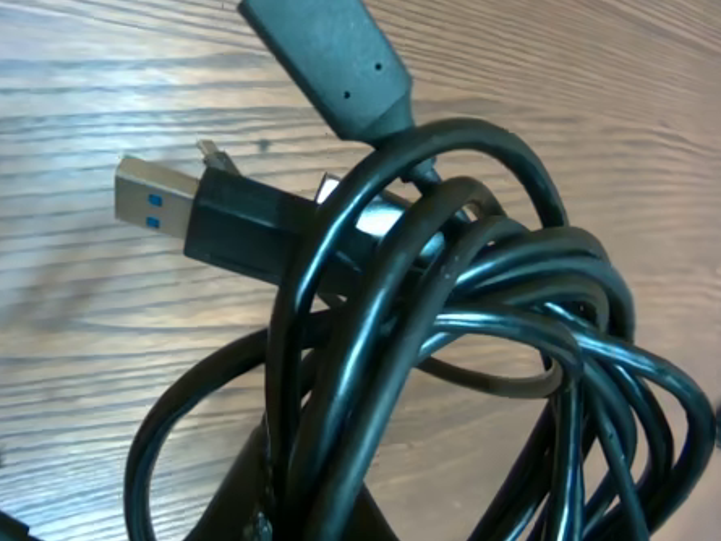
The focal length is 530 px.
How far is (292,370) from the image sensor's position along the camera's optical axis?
7.5 centimetres

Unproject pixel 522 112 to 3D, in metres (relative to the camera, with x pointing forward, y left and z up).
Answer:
(0.367, -0.108, 0.106)

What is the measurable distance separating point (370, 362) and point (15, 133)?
18.6 cm

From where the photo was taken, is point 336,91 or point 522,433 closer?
point 336,91

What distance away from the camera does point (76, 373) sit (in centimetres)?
20.5

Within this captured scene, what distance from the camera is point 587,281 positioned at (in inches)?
4.01

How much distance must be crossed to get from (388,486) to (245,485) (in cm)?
26.7

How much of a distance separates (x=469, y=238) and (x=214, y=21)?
20.1 cm

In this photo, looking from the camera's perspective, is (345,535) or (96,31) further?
(96,31)

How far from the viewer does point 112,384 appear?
0.701 feet

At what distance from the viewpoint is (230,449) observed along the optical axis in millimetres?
250

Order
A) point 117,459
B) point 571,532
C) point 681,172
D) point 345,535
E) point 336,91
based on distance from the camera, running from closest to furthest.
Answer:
point 345,535 < point 336,91 < point 571,532 < point 117,459 < point 681,172

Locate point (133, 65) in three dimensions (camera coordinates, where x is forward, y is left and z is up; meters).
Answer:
(0.211, 0.095, 0.086)

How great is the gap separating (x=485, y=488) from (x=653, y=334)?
0.772ft

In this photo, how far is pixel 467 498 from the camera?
1.171 feet

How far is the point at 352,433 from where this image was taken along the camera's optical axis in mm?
67

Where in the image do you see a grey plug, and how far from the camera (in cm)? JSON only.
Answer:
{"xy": [326, 51], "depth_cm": 7.9}

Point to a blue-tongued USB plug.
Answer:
(151, 196)

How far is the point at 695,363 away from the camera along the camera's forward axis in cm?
55.1
